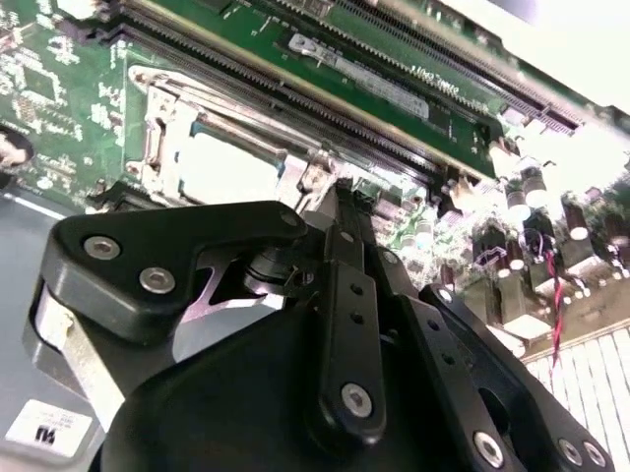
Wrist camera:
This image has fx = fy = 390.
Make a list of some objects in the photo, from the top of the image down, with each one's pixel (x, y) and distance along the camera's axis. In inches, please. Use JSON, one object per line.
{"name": "green RAM module", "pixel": [290, 48], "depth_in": 4.4}
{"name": "green motherboard", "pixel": [417, 83], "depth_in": 5.1}

